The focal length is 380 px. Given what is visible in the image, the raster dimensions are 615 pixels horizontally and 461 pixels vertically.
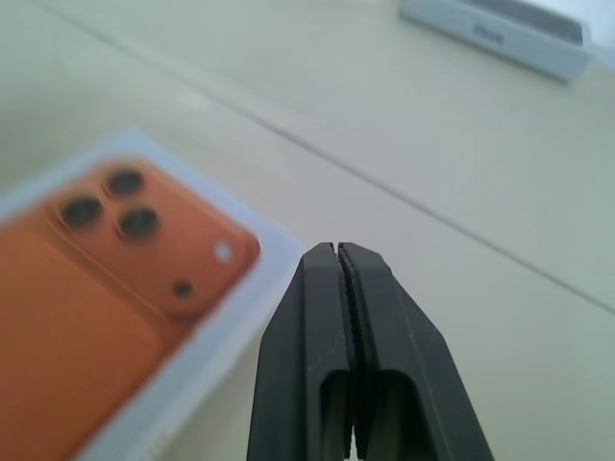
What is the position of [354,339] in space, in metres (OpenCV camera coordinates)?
(0.009, 0.020, 0.068)

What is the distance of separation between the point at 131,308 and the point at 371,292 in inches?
3.99

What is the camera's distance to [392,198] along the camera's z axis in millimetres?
236

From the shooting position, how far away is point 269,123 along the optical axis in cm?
26.1

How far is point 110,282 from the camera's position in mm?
141

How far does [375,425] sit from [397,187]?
0.645 feet

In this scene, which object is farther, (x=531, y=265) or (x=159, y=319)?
(x=531, y=265)

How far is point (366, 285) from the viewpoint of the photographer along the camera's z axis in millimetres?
72

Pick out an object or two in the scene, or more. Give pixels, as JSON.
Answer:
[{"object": "box", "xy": [86, 318]}]

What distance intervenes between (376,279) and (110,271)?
0.365ft

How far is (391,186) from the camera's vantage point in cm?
24.2

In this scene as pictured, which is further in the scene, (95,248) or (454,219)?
(454,219)

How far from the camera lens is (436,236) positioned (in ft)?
0.731

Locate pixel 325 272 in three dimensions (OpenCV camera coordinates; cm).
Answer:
(0.5, 0.8, 7.6)

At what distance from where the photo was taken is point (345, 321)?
72 millimetres

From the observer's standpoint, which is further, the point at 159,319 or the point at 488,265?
the point at 488,265

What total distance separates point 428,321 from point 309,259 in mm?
27

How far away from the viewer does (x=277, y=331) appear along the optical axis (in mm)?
66
